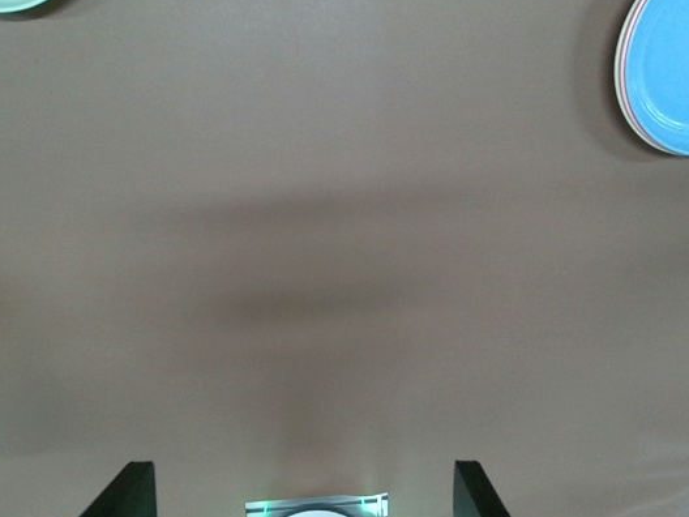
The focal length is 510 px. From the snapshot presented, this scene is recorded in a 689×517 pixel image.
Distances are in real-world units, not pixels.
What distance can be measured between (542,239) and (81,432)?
59.7cm

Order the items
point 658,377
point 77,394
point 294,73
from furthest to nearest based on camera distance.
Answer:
point 658,377, point 77,394, point 294,73

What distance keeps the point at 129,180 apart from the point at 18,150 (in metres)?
0.11

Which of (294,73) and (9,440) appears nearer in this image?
(294,73)

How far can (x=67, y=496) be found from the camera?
0.64m

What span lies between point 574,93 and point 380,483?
1.721 ft

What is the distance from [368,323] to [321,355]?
6.9 centimetres

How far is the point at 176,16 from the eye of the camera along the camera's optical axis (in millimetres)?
469

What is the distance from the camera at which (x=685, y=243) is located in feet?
1.89

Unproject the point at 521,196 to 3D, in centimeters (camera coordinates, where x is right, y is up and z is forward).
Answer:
(18.9, 6.6, 54.6)

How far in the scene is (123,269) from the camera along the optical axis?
1.787ft

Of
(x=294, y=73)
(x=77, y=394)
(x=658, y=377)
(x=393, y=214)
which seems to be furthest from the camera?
(x=658, y=377)

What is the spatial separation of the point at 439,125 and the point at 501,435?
404 millimetres

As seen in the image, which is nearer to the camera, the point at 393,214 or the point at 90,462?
the point at 393,214

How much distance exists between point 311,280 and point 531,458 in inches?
15.48

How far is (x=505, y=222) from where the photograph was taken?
0.56 meters

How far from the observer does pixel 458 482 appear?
13.9cm

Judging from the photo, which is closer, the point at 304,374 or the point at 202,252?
the point at 202,252

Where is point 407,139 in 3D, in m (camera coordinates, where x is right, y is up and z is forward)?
(0.064, 0.120, 0.518)

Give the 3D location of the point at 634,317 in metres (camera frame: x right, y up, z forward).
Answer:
(0.349, -0.072, 0.606)

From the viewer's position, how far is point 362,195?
53.4 centimetres

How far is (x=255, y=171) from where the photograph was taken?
0.52 meters

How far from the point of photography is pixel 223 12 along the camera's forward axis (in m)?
0.47
